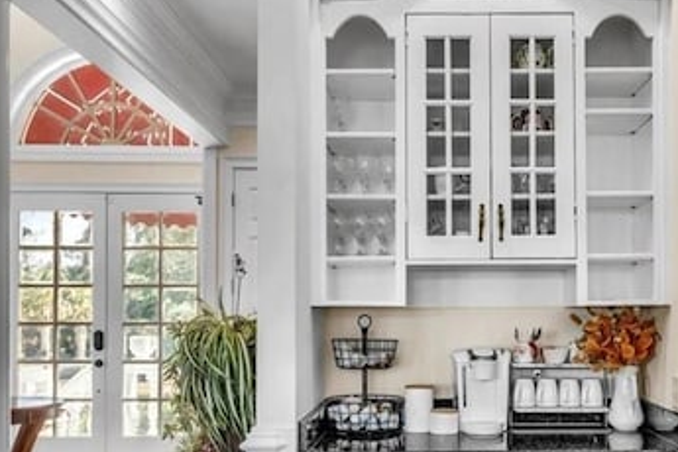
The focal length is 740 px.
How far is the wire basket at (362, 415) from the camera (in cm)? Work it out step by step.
Endpoints: (321, 418), (403, 419)
Actual span: about 30.5 cm
Apparent span = sqrt((403 - 321)^2 + (419 - 418)^2) = 82 px
Depth = focal length * actual span / apparent span = 740 * 30.5 / 82 = 275.2 cm
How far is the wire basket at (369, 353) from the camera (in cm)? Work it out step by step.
Endpoints: (332, 351), (397, 353)
Actual span: about 25.4 cm
Apparent span = sqrt((397 - 332)^2 + (353 - 351)^2) = 65 px
Depth = focal length * actual span / apparent span = 740 * 25.4 / 65 = 289.2 cm
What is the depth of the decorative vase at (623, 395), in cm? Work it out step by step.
Endpoints: (620, 368), (627, 433)
Actual span: about 24.9 cm
Apparent span = sqrt((627 - 620)^2 + (433 - 368)^2) = 65 px
Depth = focal length * actual span / apparent span = 740 * 24.9 / 65 = 283.5 cm
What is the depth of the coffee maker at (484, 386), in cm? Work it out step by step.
Endpoints: (481, 347), (481, 436)
Actual span: about 33.9 cm
Apparent span = 436 - 347 = 89 px
Depth = focal length * actual span / apparent span = 740 * 33.9 / 89 = 281.9 cm
